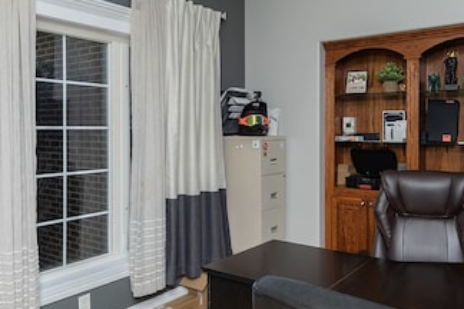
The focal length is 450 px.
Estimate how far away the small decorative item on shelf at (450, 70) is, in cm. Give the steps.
Edges: (451, 50), (450, 90)
Real size ≈ 30.3 cm
Apparent size = √((451 - 450)² + (90 - 50)²) = 40 px
Depth = focal length · real size / apparent size = 450 · 30.3 / 40 = 340.9 cm
